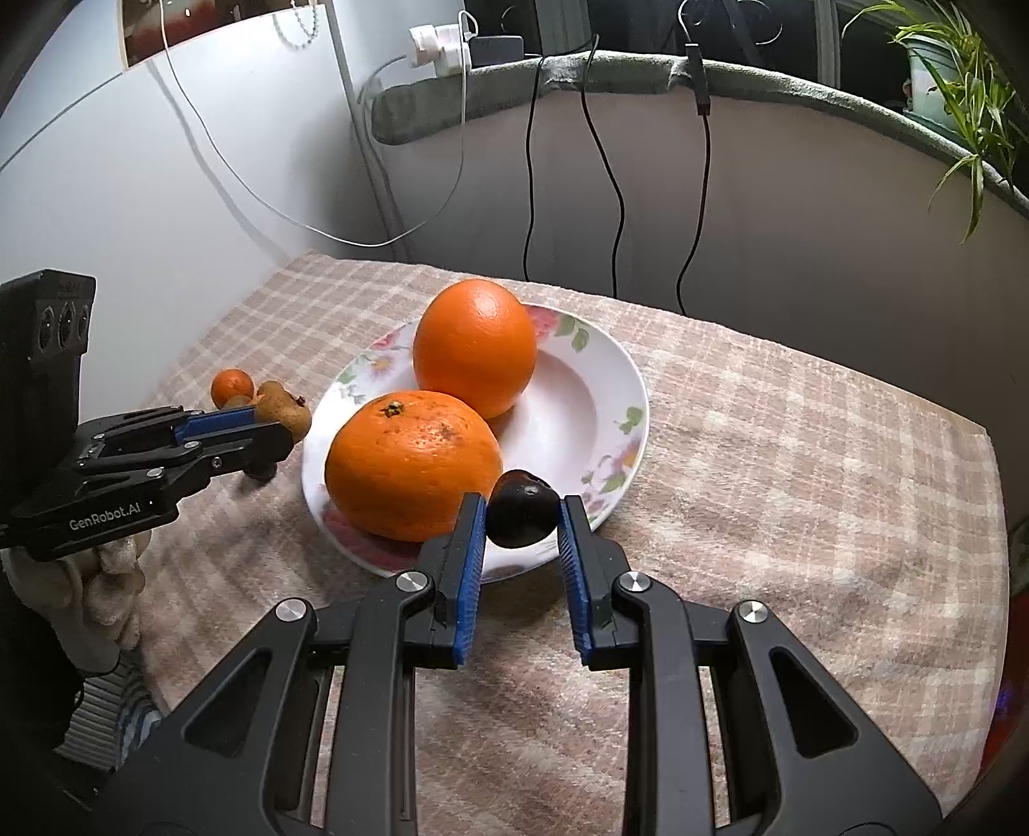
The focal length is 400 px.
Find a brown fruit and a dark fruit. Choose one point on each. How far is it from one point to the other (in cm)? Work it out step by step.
Brown fruit: at (285, 412), depth ≈ 16.3 cm
Dark fruit: at (521, 508), depth ≈ 11.3 cm
Offset in the image plane ≈ 11.3 cm
Depth offset = 16.3 − 11.3 = 5.0 cm
Total distance = √(offset in the image plane² + depth offset²) = √(11.3² + 5.0²) = 12.4 cm
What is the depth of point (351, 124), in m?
0.456
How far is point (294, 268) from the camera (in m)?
0.450
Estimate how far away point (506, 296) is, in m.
0.200
